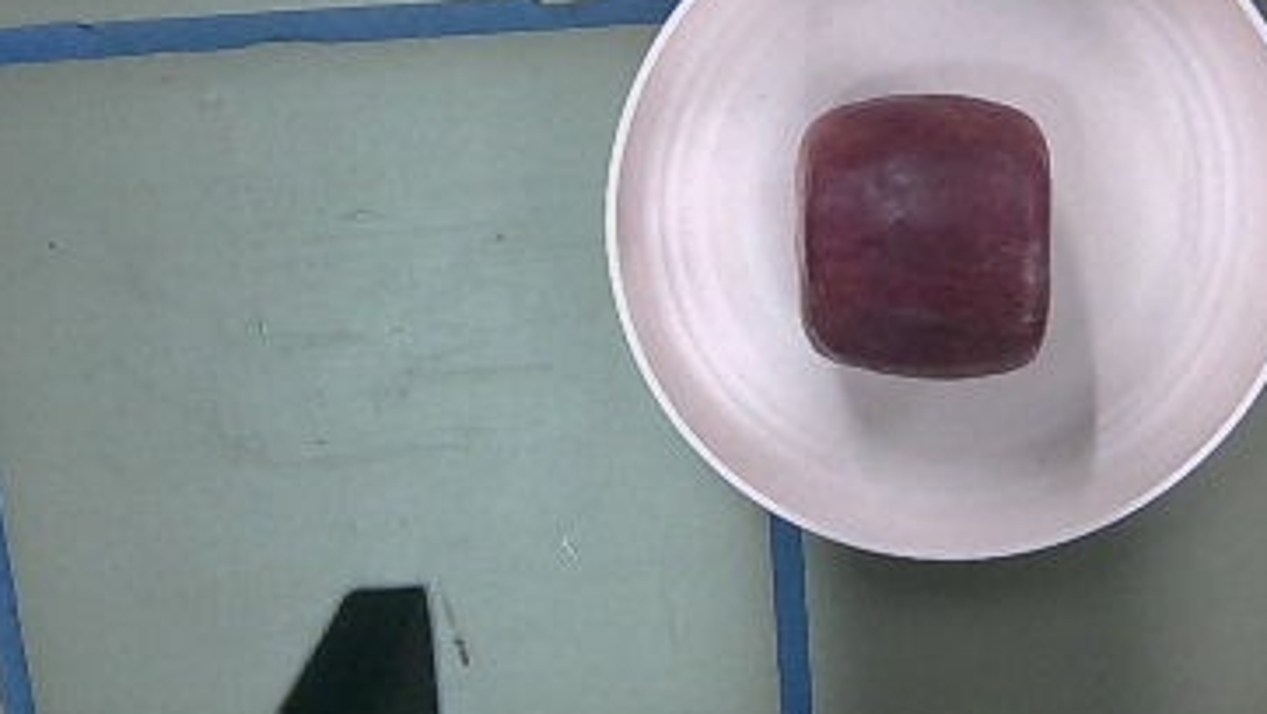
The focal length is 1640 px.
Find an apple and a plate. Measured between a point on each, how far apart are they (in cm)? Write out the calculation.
Apple: at (925, 232), depth ≈ 39.8 cm
Plate: at (712, 358), depth ≈ 47.2 cm
Offset across the image ≈ 6.7 cm
Depth offset = 47.2 - 39.8 = 7.4 cm
Straight-line distance = √(offset across the image² + depth offset²) = √(6.7² + 7.4²) = 10.0 cm
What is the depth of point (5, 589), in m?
0.490
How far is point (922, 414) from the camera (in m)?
0.481
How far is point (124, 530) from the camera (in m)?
0.487
